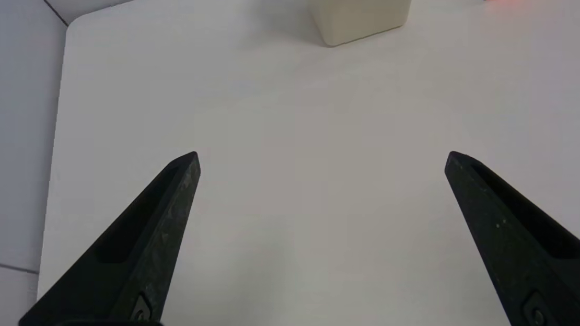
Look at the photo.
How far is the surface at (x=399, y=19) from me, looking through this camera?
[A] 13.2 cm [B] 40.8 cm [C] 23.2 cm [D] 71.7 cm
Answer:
B
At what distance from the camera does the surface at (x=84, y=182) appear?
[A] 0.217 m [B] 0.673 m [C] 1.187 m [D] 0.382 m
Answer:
D
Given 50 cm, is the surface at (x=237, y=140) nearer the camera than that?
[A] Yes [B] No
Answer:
A
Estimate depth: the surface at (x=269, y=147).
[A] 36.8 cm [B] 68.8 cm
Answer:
A
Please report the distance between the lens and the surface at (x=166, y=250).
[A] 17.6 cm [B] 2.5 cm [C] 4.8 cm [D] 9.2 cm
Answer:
D
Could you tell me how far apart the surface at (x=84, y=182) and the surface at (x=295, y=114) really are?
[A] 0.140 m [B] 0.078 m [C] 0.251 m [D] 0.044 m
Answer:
C
